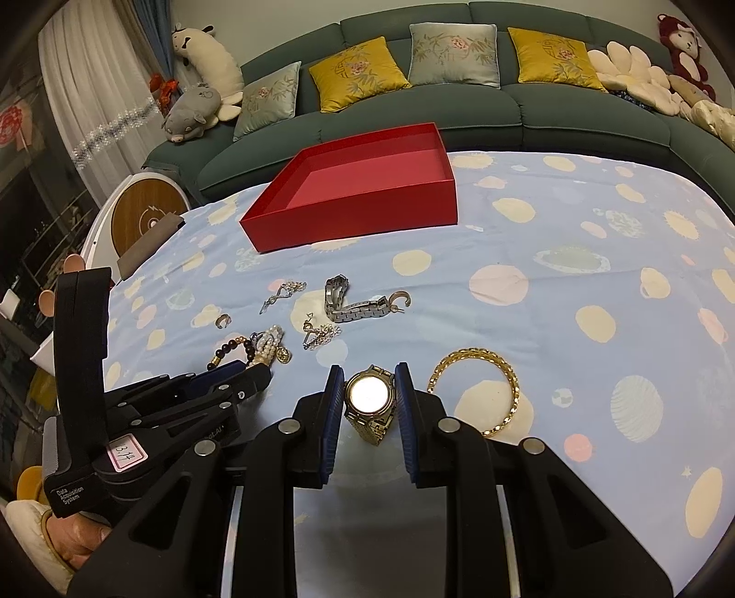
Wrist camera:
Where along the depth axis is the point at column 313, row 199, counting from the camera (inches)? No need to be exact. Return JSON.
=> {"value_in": 15}
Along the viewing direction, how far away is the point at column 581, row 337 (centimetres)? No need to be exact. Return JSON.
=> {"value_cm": 15}
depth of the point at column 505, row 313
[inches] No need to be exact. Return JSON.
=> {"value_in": 7}
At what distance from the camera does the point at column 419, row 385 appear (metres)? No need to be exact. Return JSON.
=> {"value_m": 0.17}
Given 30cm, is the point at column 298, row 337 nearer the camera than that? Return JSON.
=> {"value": true}
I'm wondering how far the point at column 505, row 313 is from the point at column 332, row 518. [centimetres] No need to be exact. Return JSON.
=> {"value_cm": 18}
